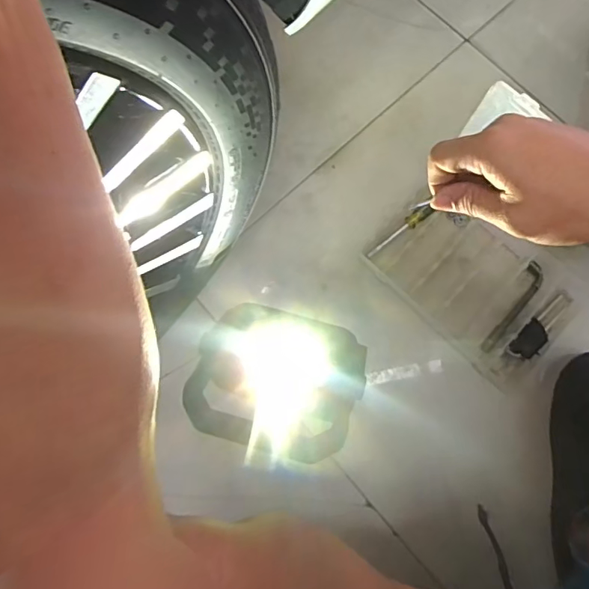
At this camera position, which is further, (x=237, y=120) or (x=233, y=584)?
(x=237, y=120)

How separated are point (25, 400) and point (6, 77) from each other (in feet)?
0.39

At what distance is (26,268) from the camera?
176 millimetres

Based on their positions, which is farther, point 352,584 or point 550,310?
point 550,310

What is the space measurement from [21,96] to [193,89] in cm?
18.3

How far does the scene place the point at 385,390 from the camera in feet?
2.24

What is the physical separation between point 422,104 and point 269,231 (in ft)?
1.05

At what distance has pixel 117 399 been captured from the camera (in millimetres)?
231

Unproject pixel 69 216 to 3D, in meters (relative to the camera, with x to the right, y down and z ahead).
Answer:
(-0.081, -0.030, 0.182)

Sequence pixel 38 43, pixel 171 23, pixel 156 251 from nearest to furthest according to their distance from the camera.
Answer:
pixel 38 43 < pixel 171 23 < pixel 156 251

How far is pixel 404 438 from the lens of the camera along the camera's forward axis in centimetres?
67.9

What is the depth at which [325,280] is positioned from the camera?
72.9 centimetres

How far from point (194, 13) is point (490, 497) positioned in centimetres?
65.0

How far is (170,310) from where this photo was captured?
0.61 m

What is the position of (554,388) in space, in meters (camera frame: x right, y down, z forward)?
(0.346, 0.118, 0.657)

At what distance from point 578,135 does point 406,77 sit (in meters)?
0.56

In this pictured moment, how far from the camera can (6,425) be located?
0.20 metres

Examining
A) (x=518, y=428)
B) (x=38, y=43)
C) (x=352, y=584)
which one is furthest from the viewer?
(x=518, y=428)

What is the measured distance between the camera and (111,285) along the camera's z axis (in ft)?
0.69

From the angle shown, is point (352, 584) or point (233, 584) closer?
point (233, 584)

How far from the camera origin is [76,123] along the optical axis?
0.18 meters

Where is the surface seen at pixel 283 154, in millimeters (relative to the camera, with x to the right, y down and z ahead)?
(-16, -225, 754)

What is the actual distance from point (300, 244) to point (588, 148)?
521 millimetres
